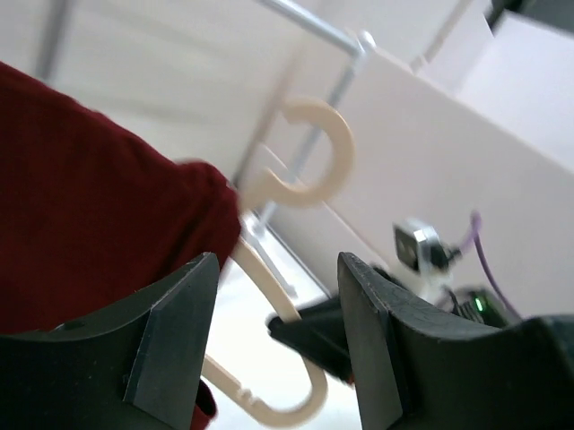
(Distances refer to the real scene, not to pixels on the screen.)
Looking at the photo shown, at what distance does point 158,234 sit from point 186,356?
5.63 inches

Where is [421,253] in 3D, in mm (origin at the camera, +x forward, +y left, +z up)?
(320, -121, -31)

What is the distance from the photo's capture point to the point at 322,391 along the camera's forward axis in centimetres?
32.9

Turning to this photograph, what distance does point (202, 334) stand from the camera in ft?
0.409

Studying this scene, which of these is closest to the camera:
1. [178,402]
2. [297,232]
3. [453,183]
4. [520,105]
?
[178,402]

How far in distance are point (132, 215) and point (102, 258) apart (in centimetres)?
3.6

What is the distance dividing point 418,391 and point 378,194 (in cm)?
79.5

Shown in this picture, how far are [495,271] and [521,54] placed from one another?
1.410m

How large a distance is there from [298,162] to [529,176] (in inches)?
17.59

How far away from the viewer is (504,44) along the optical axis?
1.633 m

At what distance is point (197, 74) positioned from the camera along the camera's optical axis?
2.404 feet

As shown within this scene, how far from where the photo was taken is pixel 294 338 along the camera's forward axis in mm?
304

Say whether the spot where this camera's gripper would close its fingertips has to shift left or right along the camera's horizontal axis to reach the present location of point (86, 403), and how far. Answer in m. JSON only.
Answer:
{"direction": "left", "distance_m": 0.029}

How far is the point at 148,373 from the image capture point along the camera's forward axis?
0.078 meters

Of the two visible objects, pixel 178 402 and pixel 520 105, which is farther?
pixel 520 105

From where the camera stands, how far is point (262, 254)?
85.1cm

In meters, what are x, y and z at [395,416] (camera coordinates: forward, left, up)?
(0.075, -0.023, -0.042)

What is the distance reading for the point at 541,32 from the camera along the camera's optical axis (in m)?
1.557

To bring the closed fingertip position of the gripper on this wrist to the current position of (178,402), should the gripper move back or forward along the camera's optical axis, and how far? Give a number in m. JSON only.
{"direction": "back", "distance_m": 0.050}

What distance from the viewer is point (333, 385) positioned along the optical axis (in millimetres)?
668

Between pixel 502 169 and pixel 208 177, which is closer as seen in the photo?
pixel 208 177

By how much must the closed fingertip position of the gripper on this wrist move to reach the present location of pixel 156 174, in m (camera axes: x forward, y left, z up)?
(0.077, 0.080, 0.046)

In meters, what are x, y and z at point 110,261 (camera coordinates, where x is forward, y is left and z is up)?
(0.234, 0.120, -0.028)

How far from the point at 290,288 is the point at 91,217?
60.9 centimetres

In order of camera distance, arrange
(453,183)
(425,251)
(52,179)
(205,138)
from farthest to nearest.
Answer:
(205,138)
(453,183)
(425,251)
(52,179)

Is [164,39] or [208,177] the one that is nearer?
[208,177]

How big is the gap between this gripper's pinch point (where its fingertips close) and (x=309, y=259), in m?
0.820
